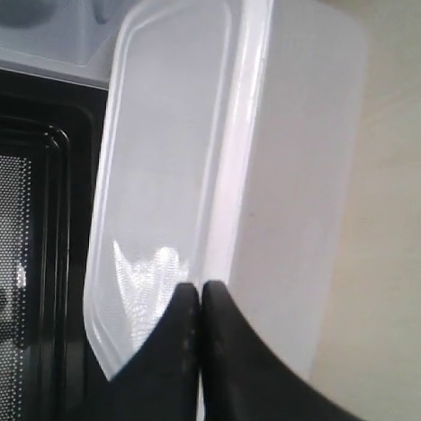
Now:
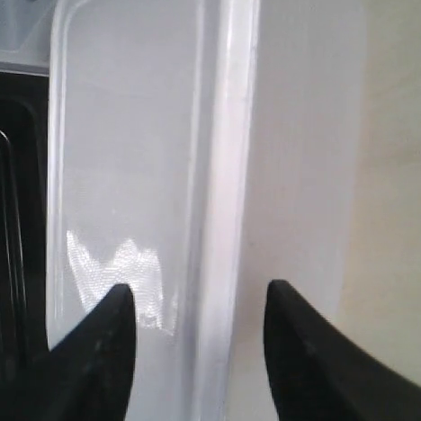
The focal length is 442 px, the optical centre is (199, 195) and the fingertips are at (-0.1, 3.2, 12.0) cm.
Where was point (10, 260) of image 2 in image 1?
[57, 254]
